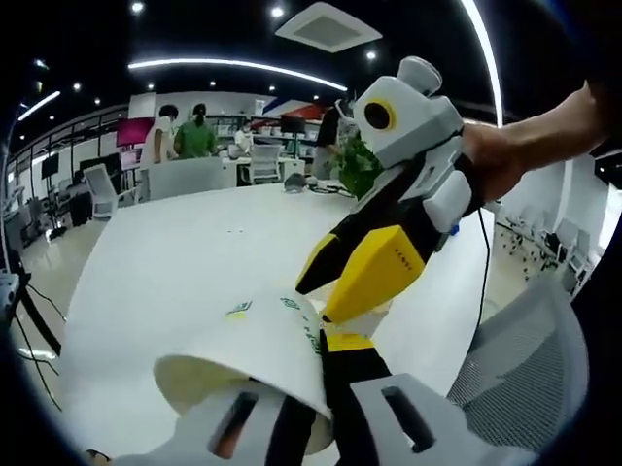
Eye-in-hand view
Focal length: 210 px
Prompt: The surface at (x=452, y=150) nearer to the lens than the white table @ (x=175, y=263)?
Response: Yes

Prompt: the depth at the surface at (x=416, y=75)? No need to be exact.
Response: 4 in

Prompt: Estimate how far from the lens the white paper cup @ (x=243, y=346) is. No need to be exact.
Response: 2 in

Prompt: Please report the distance between the lens and the green plant @ (x=355, y=166). No need to be exact.
Response: 31 in

